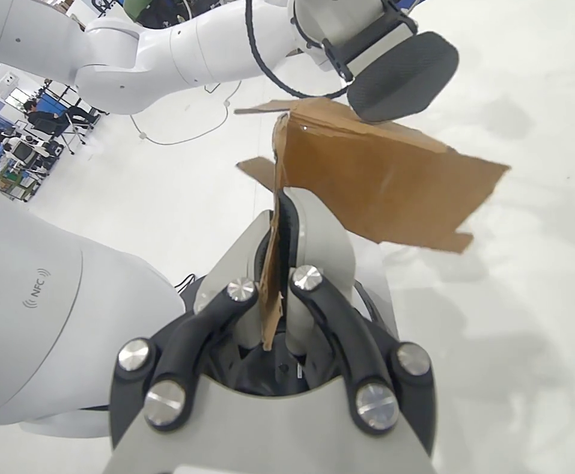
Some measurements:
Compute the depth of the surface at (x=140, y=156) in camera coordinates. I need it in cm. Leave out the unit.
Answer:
263.6
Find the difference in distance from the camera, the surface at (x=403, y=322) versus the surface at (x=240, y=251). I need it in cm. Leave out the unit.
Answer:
21.5
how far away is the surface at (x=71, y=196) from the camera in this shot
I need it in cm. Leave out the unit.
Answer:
304.2
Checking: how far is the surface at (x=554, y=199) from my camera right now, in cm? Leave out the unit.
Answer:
28.7
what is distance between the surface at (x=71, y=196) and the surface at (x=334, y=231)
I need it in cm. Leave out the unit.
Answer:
386.7
